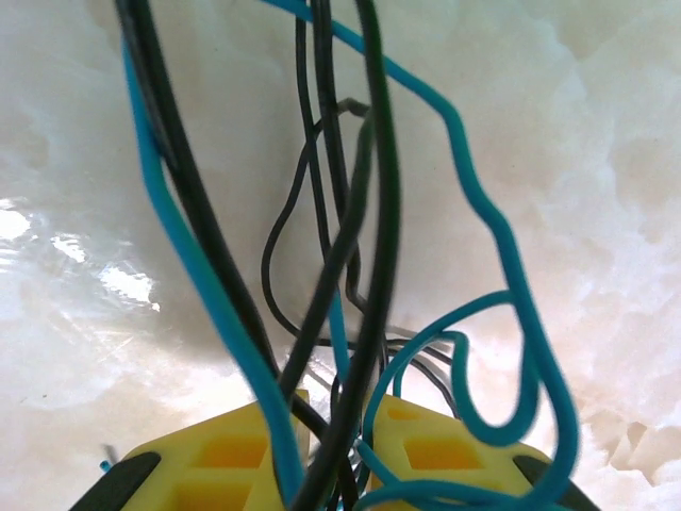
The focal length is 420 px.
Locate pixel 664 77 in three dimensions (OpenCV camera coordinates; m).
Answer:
(0.076, -0.042, 0.095)

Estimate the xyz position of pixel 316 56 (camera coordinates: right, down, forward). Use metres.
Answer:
(-0.003, -0.037, 0.077)

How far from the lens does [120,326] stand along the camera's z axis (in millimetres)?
92

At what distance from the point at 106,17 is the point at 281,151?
1.44 inches

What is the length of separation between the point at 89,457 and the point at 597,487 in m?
0.176

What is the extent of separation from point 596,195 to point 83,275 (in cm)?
12.1

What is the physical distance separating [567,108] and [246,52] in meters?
0.071

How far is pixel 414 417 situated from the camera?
0.254ft

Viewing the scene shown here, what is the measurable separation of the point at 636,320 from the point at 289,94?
12.2 cm

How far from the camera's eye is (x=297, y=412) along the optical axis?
7.7 centimetres

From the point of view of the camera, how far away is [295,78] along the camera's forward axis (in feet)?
0.260

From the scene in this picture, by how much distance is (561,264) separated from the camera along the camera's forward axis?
11.1cm

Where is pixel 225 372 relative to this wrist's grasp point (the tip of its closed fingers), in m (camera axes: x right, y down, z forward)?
(-0.027, -0.006, 0.009)

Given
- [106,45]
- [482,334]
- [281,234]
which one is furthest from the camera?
[482,334]

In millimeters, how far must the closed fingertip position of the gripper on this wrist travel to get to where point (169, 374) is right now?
41

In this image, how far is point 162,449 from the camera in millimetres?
65

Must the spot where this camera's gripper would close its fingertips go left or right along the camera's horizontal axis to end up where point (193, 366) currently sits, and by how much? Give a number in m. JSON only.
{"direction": "left", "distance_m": 0.035}

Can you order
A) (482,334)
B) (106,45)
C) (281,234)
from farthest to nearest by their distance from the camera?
(482,334) → (281,234) → (106,45)

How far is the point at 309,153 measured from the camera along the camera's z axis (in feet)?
0.279

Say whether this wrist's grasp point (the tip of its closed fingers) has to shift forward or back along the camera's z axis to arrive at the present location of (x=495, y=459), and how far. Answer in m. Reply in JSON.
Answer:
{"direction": "back", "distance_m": 0.031}

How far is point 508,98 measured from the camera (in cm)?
8.9

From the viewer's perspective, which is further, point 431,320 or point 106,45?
point 431,320

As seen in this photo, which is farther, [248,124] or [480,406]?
[480,406]

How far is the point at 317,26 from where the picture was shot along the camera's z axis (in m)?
0.075

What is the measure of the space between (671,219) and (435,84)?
0.264 feet

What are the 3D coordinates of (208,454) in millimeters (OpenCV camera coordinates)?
(-21, 32, 68)
